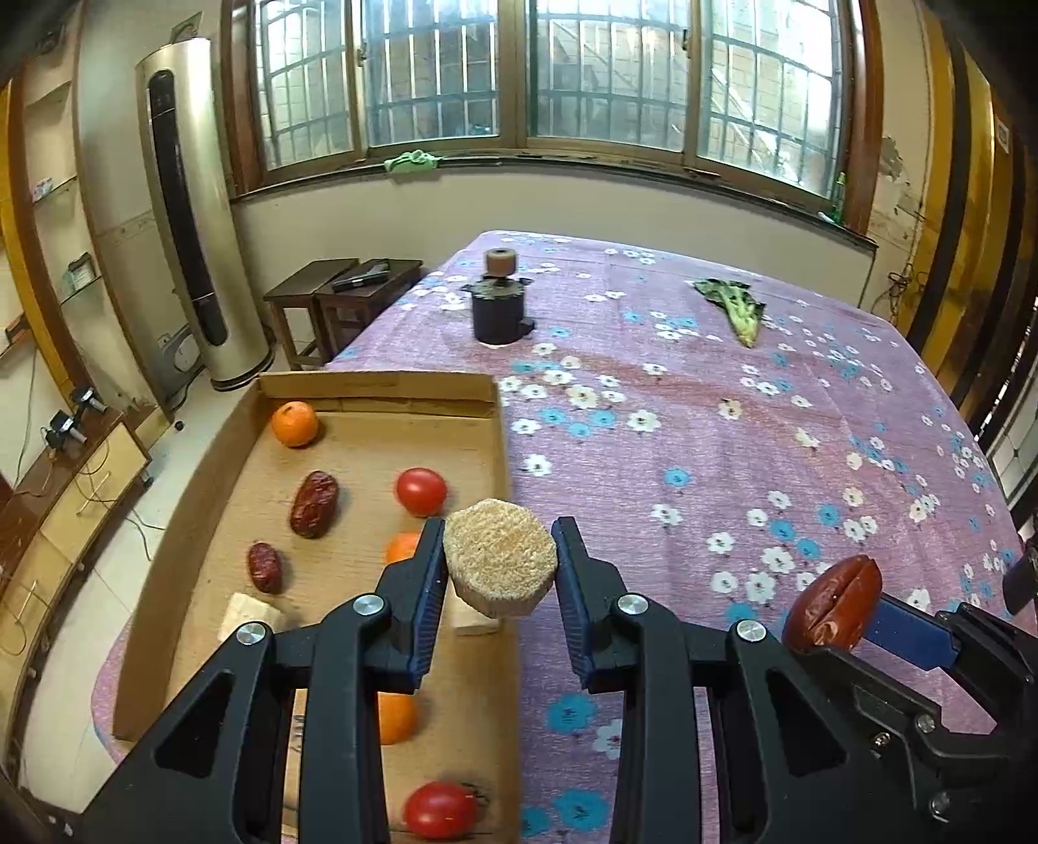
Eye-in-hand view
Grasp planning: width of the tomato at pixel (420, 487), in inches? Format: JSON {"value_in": 1.2}
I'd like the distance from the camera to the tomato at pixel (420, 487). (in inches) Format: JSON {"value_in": 9.2}
